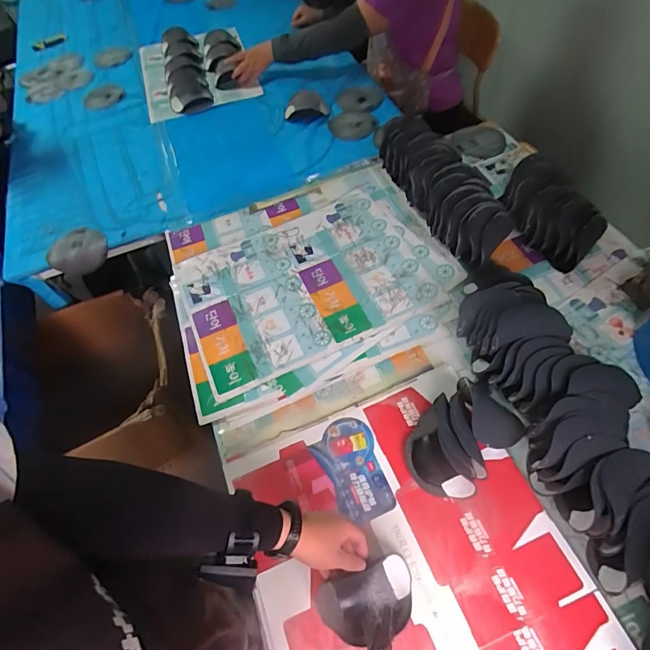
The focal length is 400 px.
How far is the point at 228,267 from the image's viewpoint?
98.1 cm

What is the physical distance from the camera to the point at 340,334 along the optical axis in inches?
33.91

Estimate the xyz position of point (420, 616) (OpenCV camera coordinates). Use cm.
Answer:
(14.1, 42.9, 58.8)

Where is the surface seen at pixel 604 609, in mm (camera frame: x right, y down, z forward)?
(400, 406, 570)

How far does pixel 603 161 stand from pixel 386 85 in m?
0.918

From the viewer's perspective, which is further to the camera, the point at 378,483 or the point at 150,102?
the point at 150,102

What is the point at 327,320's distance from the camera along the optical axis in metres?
0.883

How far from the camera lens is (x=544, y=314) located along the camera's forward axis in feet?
2.434

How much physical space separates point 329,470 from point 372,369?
0.220 meters

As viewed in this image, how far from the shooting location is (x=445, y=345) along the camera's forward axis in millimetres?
820

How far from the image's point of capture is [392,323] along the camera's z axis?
85.7 cm

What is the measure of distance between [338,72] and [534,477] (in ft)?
5.039

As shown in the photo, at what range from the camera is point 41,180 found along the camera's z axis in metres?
1.359

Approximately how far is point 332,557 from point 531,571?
32.4cm

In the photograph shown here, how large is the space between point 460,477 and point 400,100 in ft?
4.875

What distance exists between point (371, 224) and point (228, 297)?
403 mm

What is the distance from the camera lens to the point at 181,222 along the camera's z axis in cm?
113.0

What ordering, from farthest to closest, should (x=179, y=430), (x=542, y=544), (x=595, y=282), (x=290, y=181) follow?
(x=290, y=181) → (x=179, y=430) → (x=595, y=282) → (x=542, y=544)

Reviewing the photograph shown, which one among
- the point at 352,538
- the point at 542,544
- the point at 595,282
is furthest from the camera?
the point at 595,282

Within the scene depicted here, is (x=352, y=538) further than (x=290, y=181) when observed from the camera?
No

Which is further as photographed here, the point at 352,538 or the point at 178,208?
the point at 178,208

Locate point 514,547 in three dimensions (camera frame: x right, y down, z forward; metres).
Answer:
(0.296, 0.347, 0.623)

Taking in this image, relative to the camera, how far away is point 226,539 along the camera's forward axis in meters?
0.463
